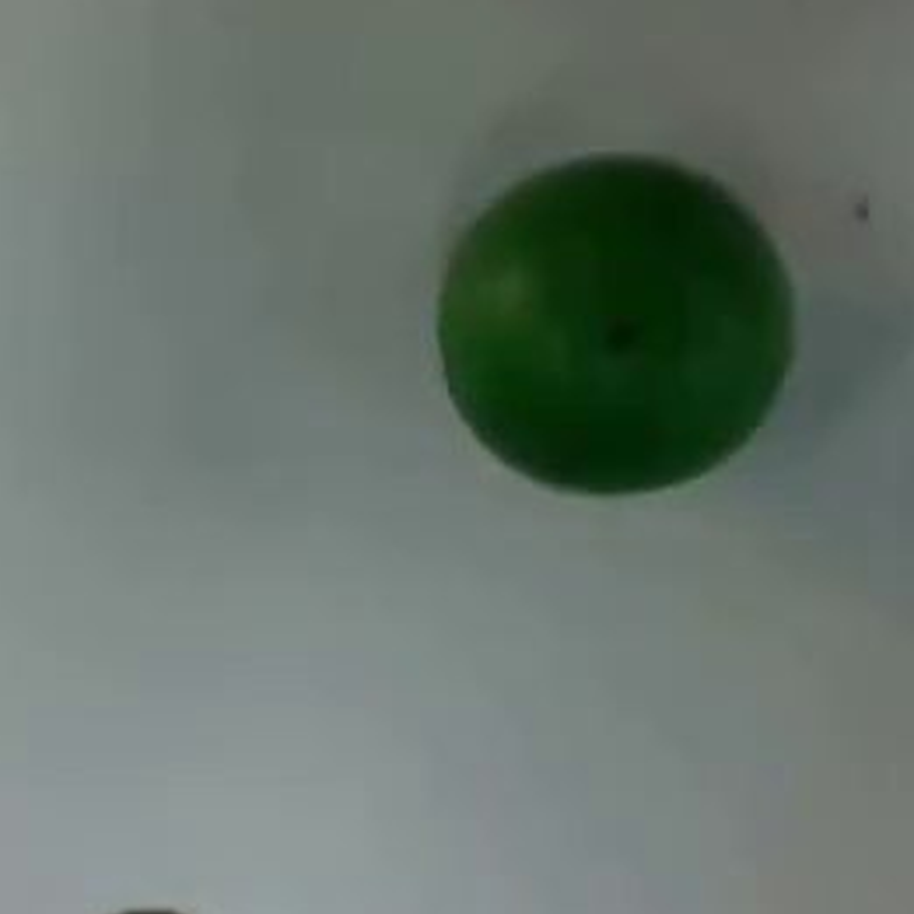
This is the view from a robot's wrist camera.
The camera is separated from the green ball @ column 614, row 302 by 24.9 cm.
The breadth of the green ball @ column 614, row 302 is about 4.3 cm.
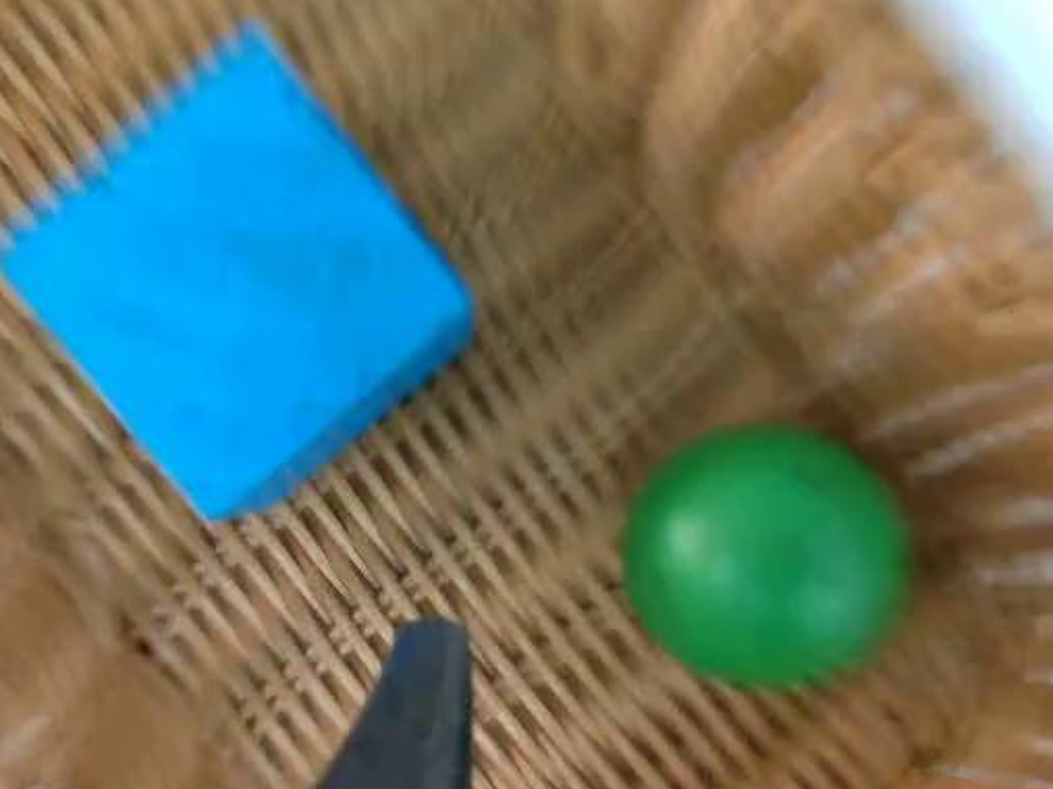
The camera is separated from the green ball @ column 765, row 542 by 20.1 cm.
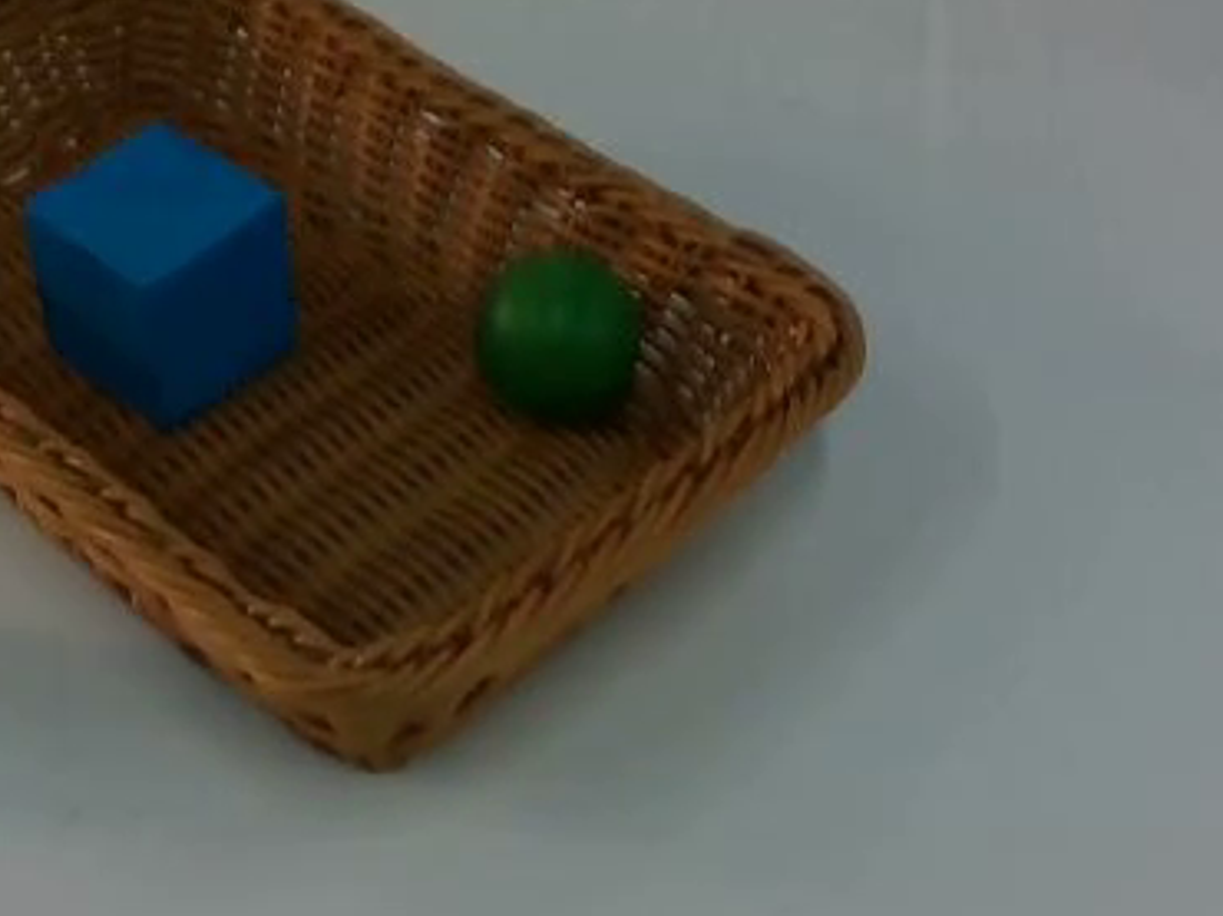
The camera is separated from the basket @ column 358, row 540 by 50.9 cm.
